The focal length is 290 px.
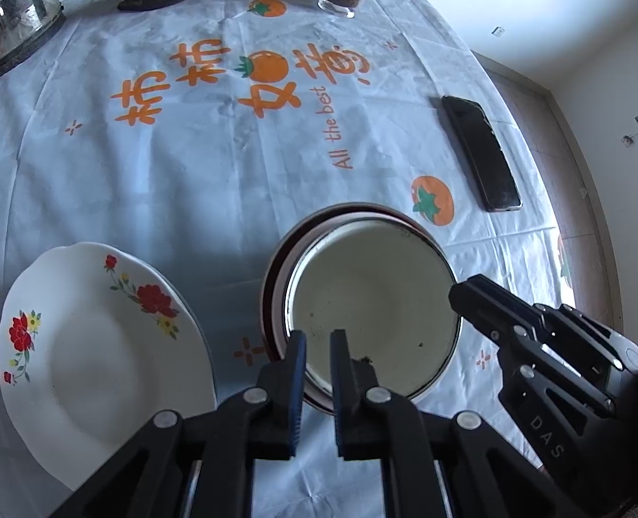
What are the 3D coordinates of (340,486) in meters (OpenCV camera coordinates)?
(0.017, 0.185, 0.185)

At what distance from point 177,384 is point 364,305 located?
129 mm

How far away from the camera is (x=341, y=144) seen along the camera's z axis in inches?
10.04

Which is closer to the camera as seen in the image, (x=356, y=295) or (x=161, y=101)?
(x=356, y=295)

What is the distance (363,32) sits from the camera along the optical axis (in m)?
0.316

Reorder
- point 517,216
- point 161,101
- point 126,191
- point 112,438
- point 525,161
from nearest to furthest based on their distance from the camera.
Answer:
point 112,438 → point 126,191 → point 161,101 → point 517,216 → point 525,161

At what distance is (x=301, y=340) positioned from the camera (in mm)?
114

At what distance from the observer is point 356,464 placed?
0.193 metres

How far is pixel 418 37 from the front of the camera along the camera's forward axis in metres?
0.351

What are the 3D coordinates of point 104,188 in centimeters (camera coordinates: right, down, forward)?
(-17.9, -6.0, 19.1)

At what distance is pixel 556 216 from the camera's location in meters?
1.637

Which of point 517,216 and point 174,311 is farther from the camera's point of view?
point 517,216

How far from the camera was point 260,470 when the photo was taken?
0.573 feet

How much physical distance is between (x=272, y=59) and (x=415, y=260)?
262 mm

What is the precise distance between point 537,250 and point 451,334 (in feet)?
0.842

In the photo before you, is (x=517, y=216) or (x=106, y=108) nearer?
(x=106, y=108)

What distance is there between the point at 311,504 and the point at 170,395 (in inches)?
5.73

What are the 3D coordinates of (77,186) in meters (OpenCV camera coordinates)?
(-0.210, -0.065, 0.184)

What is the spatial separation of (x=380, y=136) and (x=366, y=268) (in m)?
0.163

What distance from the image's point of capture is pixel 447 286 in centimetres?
16.3

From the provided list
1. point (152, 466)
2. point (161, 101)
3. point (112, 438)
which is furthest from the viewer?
point (161, 101)

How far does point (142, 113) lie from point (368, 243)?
237 mm

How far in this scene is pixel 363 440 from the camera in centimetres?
6.5
